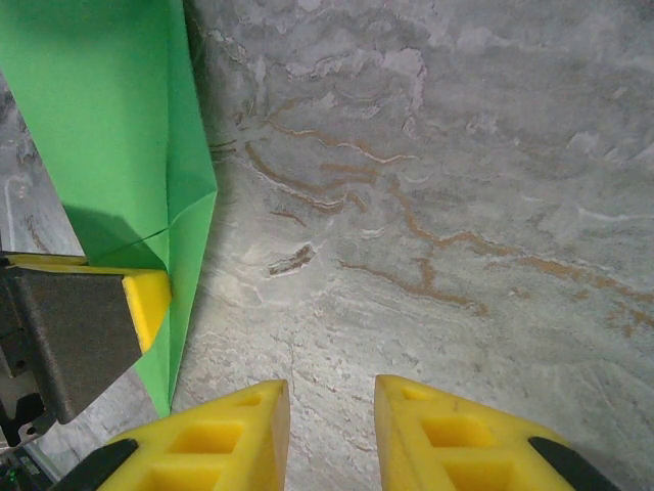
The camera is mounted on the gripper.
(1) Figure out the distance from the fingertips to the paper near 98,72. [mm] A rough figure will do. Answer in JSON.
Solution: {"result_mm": 156}
